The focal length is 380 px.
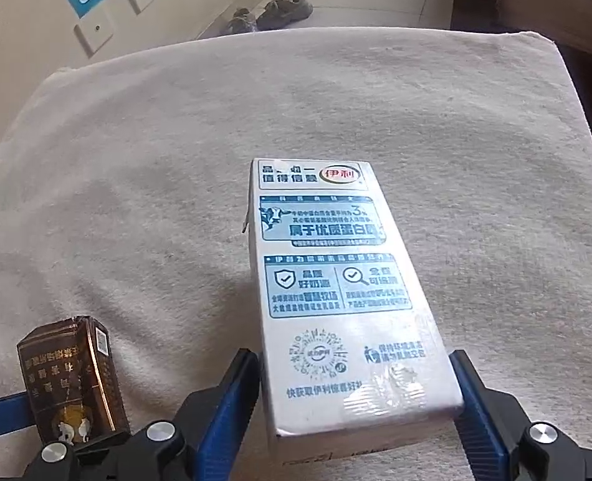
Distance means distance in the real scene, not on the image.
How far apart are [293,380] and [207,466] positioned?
3.0 cm

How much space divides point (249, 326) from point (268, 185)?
74mm

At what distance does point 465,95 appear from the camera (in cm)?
21.4

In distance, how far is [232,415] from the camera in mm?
89

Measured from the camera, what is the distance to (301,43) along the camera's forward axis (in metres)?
0.270

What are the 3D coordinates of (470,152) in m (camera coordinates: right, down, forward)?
(0.094, -0.050, 0.192)

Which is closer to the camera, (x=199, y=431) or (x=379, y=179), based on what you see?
(x=199, y=431)

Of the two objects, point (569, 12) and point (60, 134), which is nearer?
point (60, 134)

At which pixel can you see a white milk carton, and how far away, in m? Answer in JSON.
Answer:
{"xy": [342, 305], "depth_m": 0.104}

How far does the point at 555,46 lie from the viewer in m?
0.229

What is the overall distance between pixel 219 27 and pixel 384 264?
1229 mm

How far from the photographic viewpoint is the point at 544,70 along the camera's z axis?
21.5 centimetres

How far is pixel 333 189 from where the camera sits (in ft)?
0.417

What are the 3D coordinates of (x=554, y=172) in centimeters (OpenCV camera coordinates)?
(14.2, -4.1, 17.6)

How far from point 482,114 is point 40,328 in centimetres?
28.0

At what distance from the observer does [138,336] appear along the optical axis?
0.599 ft

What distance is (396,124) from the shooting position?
212 millimetres

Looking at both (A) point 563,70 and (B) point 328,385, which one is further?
(A) point 563,70
